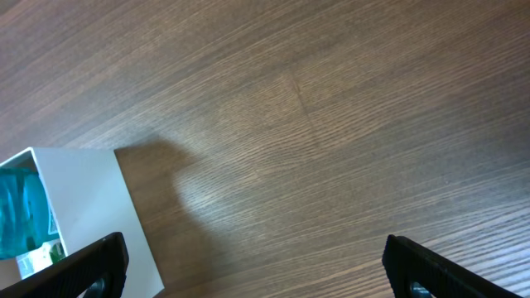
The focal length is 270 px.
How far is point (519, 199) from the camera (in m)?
0.247
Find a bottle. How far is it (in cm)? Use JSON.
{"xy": [28, 228], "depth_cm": 23.0}
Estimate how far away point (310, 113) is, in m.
0.292
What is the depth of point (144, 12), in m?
0.343
